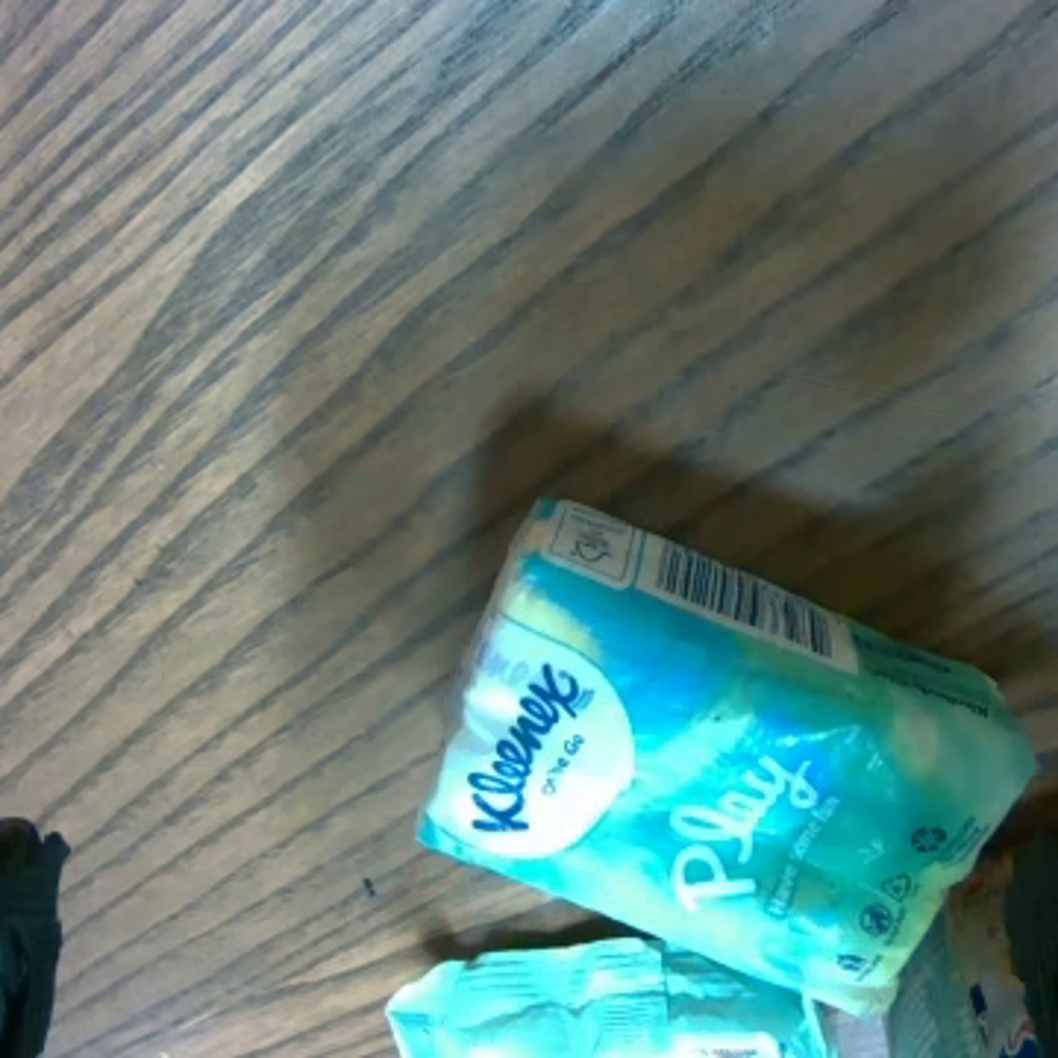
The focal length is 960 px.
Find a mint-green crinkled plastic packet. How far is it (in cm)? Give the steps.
Position in the image: (730, 768)
Opposite edges: (469, 662), (971, 862)
Size in the image = sqrt((971 - 469)**2 + (862 - 662)**2) = 540 px
Actual size ~ 7.4 cm
Depth = focal length * actual size / size in the image = 960 * 7.4 / 540 = 13.2 cm
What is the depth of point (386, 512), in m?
0.151
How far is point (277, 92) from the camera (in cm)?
12.9
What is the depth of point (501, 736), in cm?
13.2
